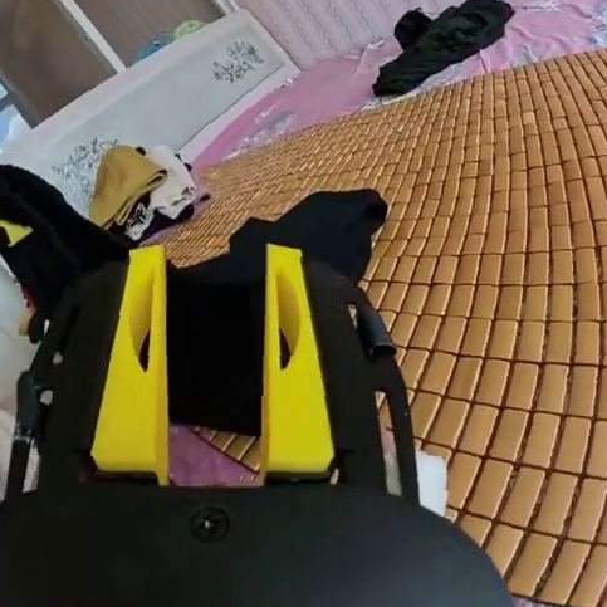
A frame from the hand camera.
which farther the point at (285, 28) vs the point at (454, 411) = the point at (285, 28)
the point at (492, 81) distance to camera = 0.59 m
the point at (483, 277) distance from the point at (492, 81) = 0.53 m
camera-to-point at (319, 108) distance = 1.06 m
